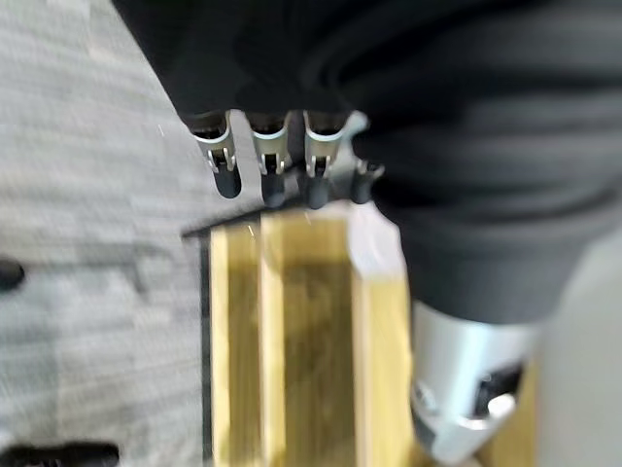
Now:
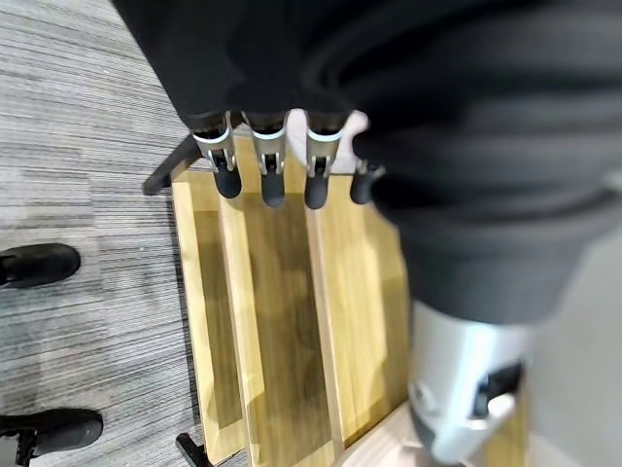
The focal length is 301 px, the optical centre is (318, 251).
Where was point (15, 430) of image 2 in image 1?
[39, 460]
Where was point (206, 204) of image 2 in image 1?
[239, 252]
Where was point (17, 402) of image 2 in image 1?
[41, 431]
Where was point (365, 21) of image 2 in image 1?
on the gripper
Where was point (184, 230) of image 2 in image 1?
[217, 275]
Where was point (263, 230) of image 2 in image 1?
[298, 290]
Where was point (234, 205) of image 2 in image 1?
[275, 268]
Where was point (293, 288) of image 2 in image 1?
[319, 346]
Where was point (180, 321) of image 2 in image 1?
[199, 358]
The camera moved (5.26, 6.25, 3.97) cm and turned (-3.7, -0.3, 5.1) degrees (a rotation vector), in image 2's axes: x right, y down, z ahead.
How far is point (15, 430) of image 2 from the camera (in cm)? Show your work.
In image 1: (39, 460)
Lens distortion: too large to triangulate
Depth: about 43.3 cm
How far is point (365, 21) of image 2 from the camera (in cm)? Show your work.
In image 1: it moves with the camera, so can't triangulate
Depth: about 4.4 cm
